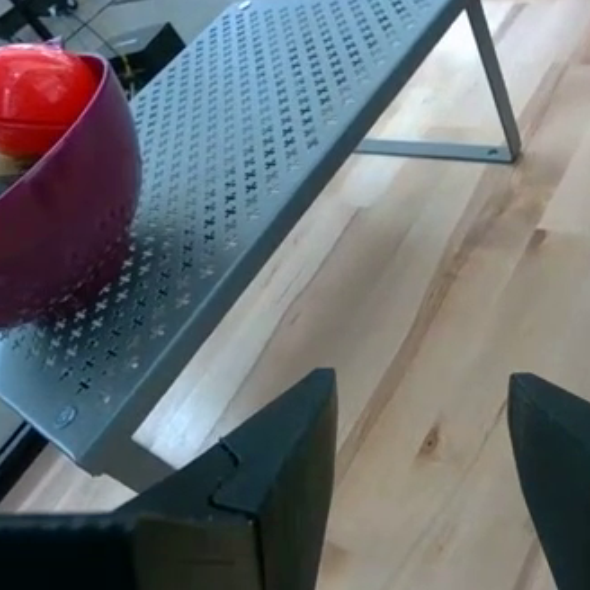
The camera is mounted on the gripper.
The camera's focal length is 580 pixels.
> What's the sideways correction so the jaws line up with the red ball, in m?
left: 0.153
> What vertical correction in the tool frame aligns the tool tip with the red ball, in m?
up: 0.053
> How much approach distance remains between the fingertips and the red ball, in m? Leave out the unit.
0.160
